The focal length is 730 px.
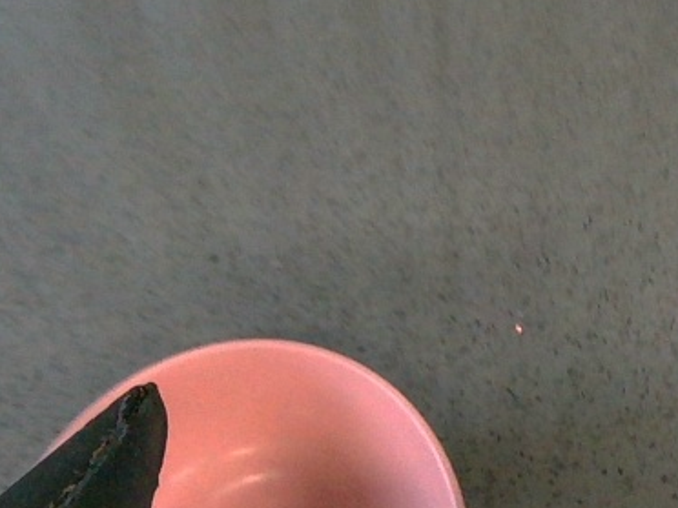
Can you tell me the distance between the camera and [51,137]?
1.355 feet

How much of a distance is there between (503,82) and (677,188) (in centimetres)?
10.9

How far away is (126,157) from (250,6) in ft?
0.447

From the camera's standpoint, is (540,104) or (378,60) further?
(378,60)

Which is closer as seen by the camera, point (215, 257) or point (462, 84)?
point (215, 257)

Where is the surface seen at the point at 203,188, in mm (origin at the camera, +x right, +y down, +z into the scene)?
(-68, -33, 371)

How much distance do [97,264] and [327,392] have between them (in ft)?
0.524

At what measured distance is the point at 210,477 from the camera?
27.1 cm

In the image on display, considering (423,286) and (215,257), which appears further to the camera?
(215,257)

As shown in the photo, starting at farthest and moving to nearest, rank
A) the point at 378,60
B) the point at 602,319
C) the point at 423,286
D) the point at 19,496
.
1. the point at 378,60
2. the point at 423,286
3. the point at 602,319
4. the point at 19,496

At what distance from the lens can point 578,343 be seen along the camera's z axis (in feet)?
0.943

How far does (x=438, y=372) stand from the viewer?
0.290 m

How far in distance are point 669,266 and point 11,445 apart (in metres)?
0.282

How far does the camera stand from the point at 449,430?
27.6 centimetres

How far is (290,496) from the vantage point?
26.9 cm

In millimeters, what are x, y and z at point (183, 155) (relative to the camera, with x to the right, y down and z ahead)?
(-82, -52, 388)

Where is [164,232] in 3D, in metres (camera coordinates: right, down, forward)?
(-0.084, -0.011, 0.358)

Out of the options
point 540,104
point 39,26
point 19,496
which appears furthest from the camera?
point 39,26

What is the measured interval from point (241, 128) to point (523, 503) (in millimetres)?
240

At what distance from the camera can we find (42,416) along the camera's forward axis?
0.308 metres

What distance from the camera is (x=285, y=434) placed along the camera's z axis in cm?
26.8

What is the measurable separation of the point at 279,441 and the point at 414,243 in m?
0.111

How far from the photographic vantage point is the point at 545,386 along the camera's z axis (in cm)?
27.9
